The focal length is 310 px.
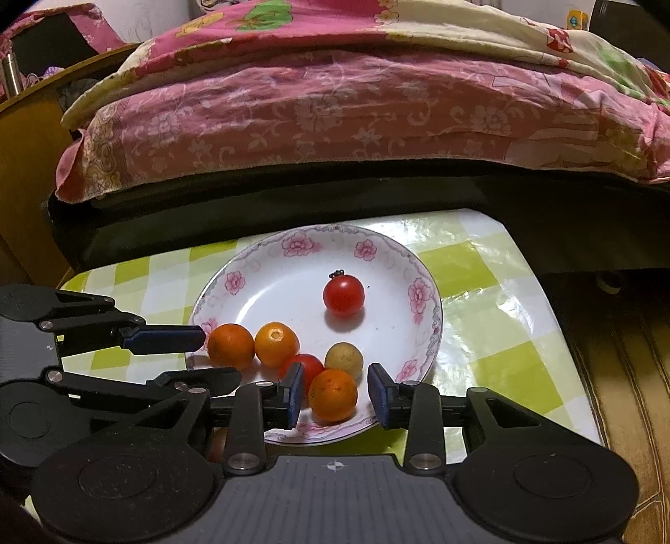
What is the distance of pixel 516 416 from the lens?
7.1cm

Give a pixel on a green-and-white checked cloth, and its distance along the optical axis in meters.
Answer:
(494, 325), 0.208 meters

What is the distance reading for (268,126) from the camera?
24.6cm

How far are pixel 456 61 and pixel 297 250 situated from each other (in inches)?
9.38

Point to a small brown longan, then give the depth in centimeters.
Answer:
(344, 359), 18.2 centimeters

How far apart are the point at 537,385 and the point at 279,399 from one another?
0.17 m

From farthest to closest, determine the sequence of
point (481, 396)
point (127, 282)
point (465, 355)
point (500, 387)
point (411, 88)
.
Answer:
point (127, 282) → point (411, 88) → point (465, 355) → point (500, 387) → point (481, 396)

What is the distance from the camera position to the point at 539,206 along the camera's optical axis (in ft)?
0.92

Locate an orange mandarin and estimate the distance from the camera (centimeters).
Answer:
[231,346], 18.7 centimeters

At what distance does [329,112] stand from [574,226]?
0.31 m

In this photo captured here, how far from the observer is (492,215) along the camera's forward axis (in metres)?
0.29

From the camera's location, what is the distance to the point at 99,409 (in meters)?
0.09

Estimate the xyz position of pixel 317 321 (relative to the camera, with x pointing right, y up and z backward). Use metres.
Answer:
(-0.014, -0.019, -0.230)

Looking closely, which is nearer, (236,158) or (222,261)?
(236,158)

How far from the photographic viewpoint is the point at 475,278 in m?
0.24

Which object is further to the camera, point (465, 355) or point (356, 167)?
point (356, 167)

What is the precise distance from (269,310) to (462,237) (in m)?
0.18

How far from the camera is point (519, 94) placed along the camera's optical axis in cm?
20.7

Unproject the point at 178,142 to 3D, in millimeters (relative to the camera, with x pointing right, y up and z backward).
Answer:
(-156, 150, -250)

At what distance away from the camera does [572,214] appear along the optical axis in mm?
281
